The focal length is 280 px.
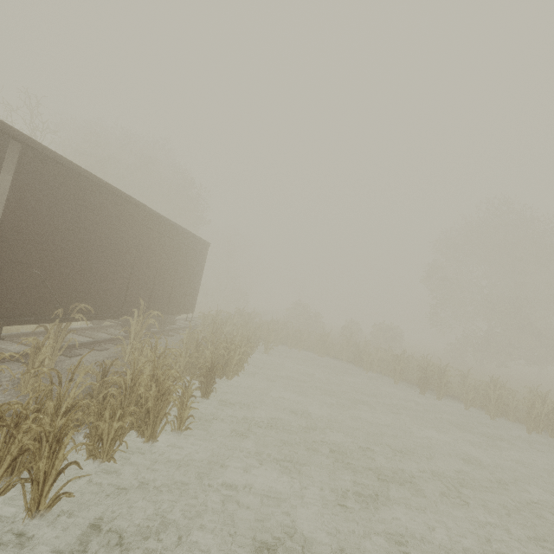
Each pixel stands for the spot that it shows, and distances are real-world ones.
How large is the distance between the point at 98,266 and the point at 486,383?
56.6ft

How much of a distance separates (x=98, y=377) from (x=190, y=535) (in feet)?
11.8

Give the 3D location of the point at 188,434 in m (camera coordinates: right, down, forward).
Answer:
(-2.21, 3.93, 6.89)

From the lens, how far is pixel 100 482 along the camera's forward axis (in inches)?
192

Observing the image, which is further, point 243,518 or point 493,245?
point 493,245

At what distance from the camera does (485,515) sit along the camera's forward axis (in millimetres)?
6188

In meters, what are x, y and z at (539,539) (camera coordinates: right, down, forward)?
(5.47, 5.47, 5.77)

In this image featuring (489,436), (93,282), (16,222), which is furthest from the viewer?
(489,436)

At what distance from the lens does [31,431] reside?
395cm

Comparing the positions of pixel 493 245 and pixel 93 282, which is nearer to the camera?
pixel 93 282

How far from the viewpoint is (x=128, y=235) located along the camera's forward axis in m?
8.45

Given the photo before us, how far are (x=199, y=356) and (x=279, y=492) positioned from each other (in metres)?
5.03

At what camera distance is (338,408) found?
10820 mm

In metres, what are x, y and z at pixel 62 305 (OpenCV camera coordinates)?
(-5.18, 0.68, 6.70)

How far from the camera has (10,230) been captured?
532cm

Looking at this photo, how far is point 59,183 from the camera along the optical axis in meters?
6.05

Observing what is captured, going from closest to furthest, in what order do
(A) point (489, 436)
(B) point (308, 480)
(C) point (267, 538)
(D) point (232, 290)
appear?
(C) point (267, 538) < (B) point (308, 480) < (A) point (489, 436) < (D) point (232, 290)

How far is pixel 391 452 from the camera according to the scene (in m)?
8.18

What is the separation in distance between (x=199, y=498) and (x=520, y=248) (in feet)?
112

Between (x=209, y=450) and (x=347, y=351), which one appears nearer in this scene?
(x=209, y=450)

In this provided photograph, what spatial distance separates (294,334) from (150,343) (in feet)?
42.6

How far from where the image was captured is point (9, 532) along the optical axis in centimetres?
373
